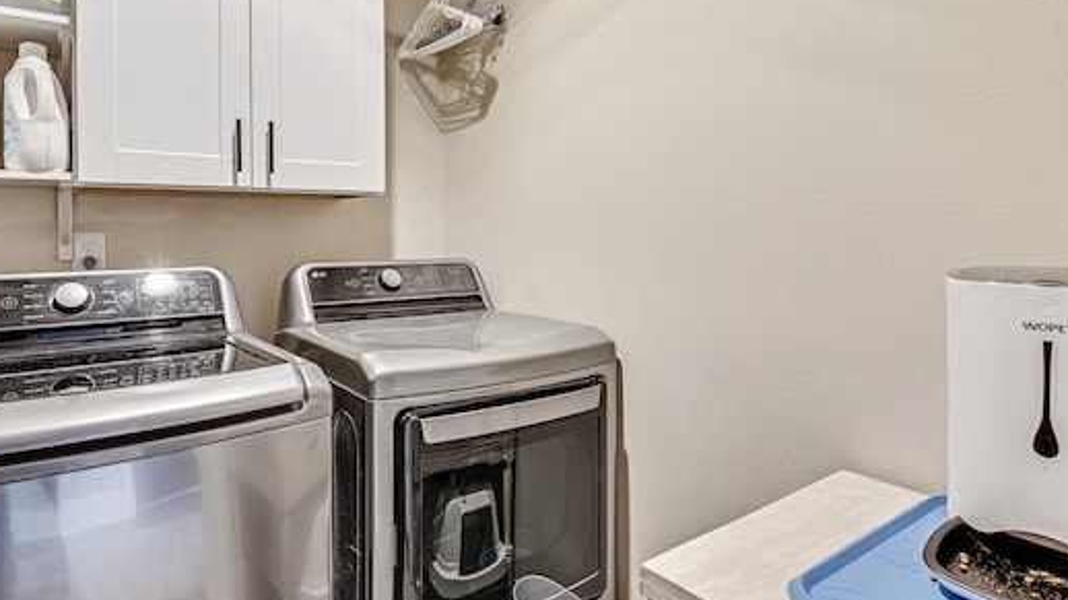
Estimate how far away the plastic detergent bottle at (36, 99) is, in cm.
149.3
